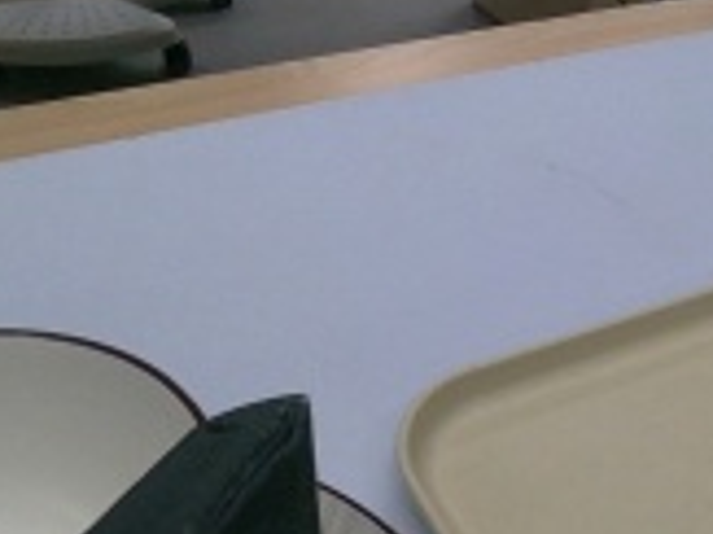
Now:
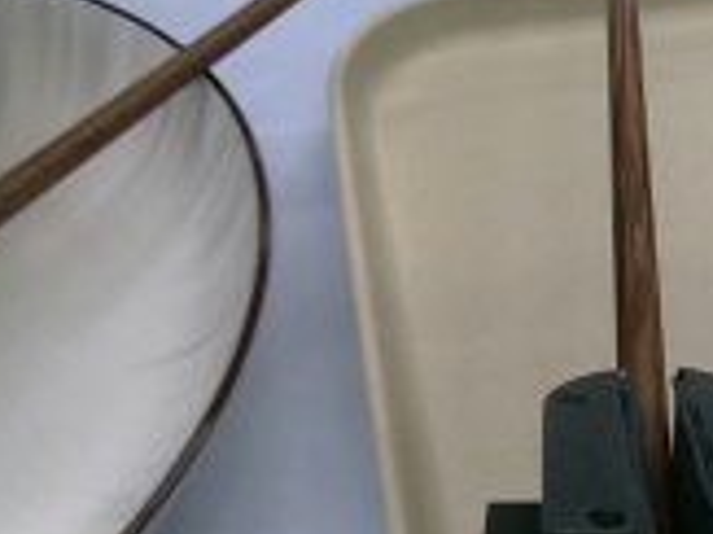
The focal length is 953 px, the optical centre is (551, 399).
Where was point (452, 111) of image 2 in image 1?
[490, 466]
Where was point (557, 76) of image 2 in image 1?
[552, 417]
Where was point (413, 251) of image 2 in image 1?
out of view
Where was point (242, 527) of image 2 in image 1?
out of view
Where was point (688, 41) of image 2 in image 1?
[635, 370]
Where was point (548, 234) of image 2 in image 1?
out of view
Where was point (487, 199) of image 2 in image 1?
out of view
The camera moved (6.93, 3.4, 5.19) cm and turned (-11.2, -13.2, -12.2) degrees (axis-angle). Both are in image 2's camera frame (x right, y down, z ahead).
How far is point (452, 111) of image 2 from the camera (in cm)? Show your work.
Match in image 1: (490, 466)
Lens distortion: small
Without the rotation = (490, 466) rotated by (11.2, 13.2, 12.2) degrees = (718, 288)
Parallax in x = 718 - 452 = 266 px
Pixels from centre = 718 - 551 = 167 px
Depth = (focal length * move right - pixels from centre * move ahead) / parallax = (953 * 6.93 - 167 * 5.19) / 266 = (6604.29 - 866.73) / 266 = 5737.56 / 266 = 21.6 cm
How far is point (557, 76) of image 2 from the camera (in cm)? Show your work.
Match in image 1: (552, 417)
Lens distortion: small
Without the rotation = (552, 417) rotated by (11.2, 13.2, 12.2) degrees = (793, 251)
Parallax in x = 793 - 557 = 236 px
Pixels from centre = 793 - 551 = 242 px
Depth = (focal length * move right - pixels from centre * move ahead) / parallax = (953 * 6.93 - 242 * 5.19) / 236 = (6604.29 - 1255.98) / 236 = 5348.31 / 236 = 22.7 cm
